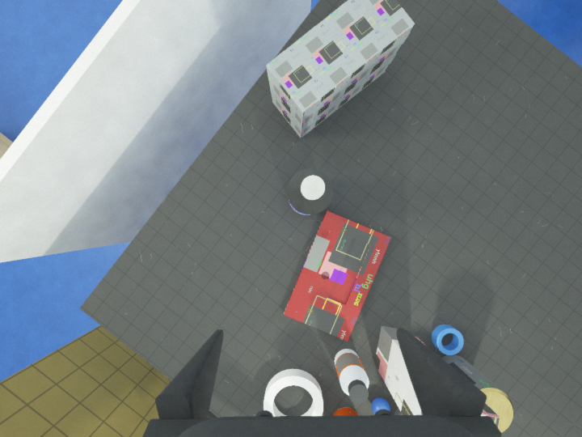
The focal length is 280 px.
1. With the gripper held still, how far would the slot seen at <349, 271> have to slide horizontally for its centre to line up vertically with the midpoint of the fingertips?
0.109 m
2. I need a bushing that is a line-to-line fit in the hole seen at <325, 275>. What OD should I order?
0.015 m
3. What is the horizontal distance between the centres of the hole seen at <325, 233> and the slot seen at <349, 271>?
0.085 m
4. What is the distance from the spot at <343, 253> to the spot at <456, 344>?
0.269 m
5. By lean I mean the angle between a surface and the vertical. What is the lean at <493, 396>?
88 deg
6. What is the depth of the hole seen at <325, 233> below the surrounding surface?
0.004 m
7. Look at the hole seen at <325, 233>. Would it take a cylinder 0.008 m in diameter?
yes
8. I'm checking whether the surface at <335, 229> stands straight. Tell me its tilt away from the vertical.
90 deg
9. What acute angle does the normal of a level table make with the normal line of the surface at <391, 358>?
90 deg
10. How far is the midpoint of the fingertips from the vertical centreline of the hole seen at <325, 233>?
0.057 m
